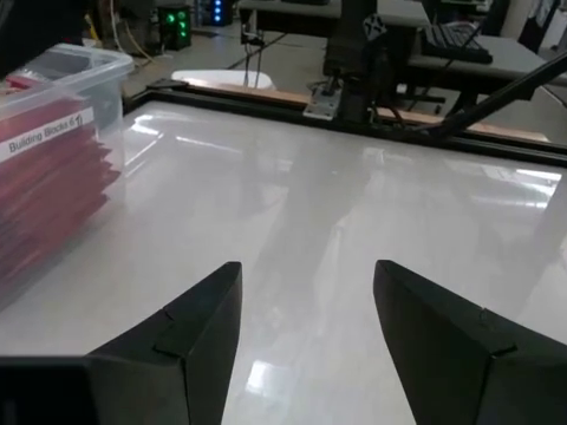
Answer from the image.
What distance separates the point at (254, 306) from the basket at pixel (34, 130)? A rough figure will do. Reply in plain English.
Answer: The distance is about 21 cm.
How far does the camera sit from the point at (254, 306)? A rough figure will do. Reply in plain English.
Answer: Estimated at 32 cm.
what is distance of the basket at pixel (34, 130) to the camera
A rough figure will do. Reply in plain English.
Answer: About 26 cm.
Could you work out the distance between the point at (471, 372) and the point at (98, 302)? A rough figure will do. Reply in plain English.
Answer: 30 cm
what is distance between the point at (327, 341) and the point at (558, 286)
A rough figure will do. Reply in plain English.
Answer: About 24 cm, straight-line.
